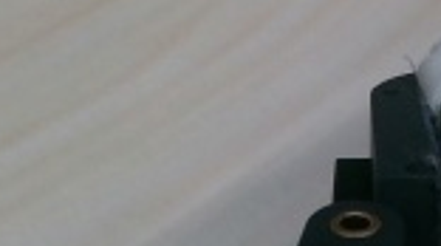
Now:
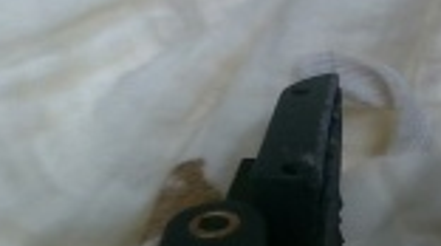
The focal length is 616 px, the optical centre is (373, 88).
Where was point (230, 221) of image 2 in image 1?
on the gripper
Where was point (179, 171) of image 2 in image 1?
out of view
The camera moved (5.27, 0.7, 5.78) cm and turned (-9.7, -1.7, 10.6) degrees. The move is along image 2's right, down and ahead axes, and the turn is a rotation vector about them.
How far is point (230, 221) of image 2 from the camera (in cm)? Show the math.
Same point in image 1: it moves with the camera, so can't triangulate
Depth by eye ≈ 7.0 cm
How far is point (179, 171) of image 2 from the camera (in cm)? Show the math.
Same point in image 1: out of view, so can't triangulate
Depth by eye ≈ 10.4 cm
